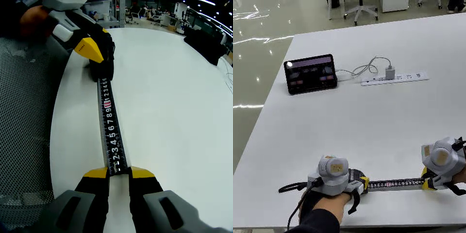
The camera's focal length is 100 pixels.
Farther one, the blade at [111, 126] or point [150, 99]? Format: JSON -> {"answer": "point [150, 99]"}
Is point [197, 142] or is point [78, 88] the farther one from the camera? Format: JSON -> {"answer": "point [78, 88]"}
Estimate the distance from the camera to point [174, 131]. (Unit: centimetres) Roughly is fine. Format: JSON -> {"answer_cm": 14}
Looking at this photo, what's the depth of point [205, 109] in centimetres? Roughly is fine. Format: JSON -> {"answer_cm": 16}
